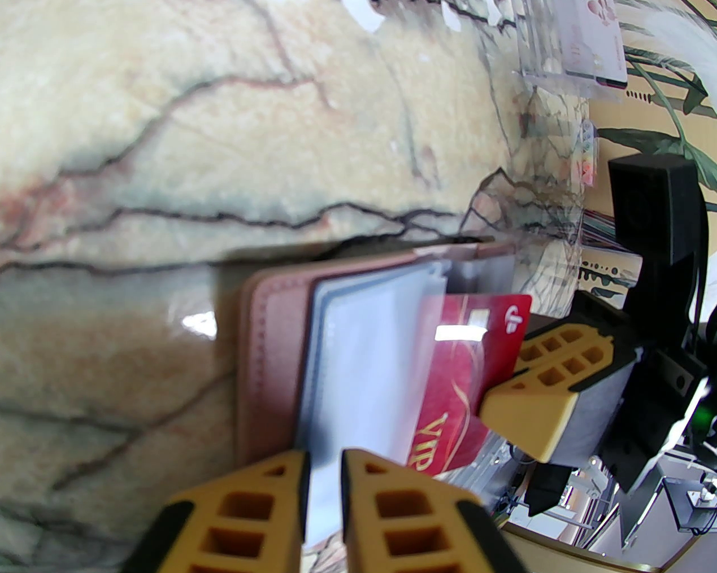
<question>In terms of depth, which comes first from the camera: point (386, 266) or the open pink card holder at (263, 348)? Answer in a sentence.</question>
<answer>That would be the open pink card holder at (263, 348).</answer>
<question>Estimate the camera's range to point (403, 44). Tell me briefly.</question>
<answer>3.7 in, roughly.</answer>
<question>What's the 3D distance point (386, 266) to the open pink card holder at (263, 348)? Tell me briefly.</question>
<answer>About 1.5 in.</answer>
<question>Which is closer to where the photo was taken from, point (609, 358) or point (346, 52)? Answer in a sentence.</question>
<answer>Point (346, 52) is closer.</answer>
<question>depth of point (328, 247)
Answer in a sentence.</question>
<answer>I'd estimate 3.5 in.</answer>
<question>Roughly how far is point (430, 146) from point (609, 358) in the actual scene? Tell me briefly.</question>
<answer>roughly 4.3 in</answer>
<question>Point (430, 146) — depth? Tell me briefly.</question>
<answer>4.5 in or so.</answer>
